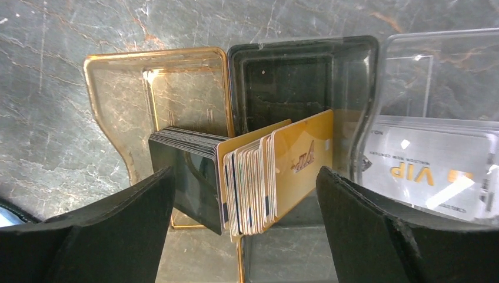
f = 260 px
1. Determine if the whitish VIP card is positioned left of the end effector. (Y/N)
N
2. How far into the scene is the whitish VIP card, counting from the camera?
about 16.0 cm
